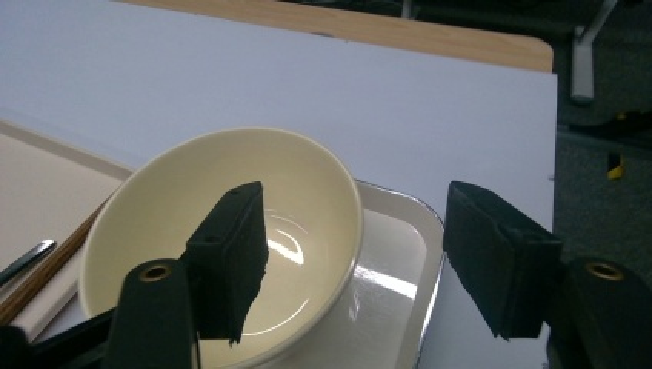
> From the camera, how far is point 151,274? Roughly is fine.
0.07 meters.
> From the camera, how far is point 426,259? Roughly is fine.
0.20 meters.
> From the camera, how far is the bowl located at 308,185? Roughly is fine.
0.18 meters.
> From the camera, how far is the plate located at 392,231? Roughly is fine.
0.22 meters.
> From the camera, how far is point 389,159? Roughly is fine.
0.25 meters.
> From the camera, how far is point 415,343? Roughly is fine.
0.16 meters.
